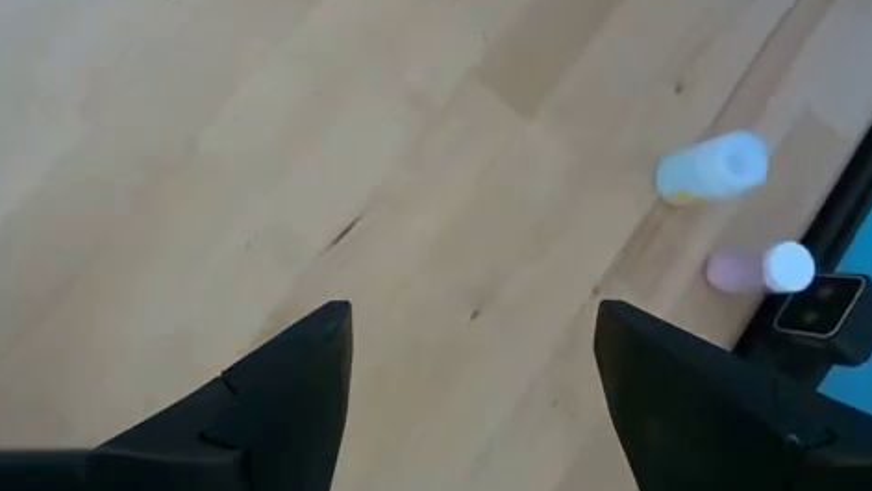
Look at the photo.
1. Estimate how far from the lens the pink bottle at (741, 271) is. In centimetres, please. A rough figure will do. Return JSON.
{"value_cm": 34}
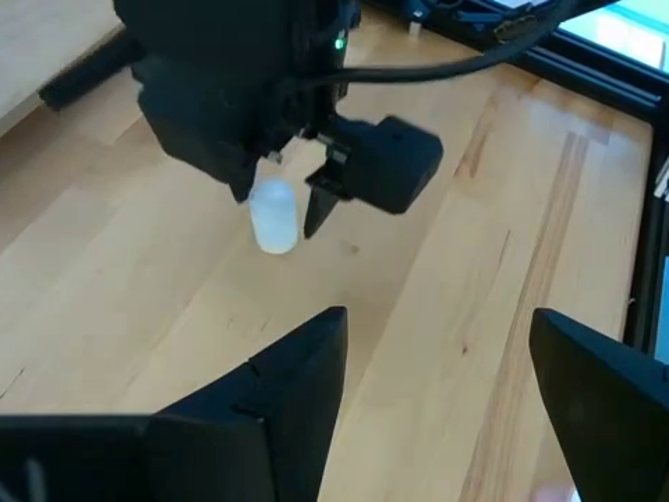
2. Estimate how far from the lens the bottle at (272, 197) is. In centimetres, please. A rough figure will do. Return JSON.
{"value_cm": 32}
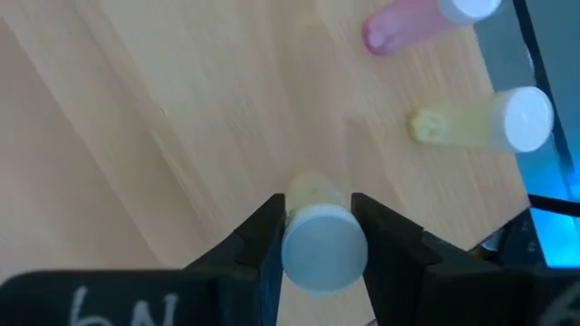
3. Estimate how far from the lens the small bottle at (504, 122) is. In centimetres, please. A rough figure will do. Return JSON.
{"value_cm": 11}
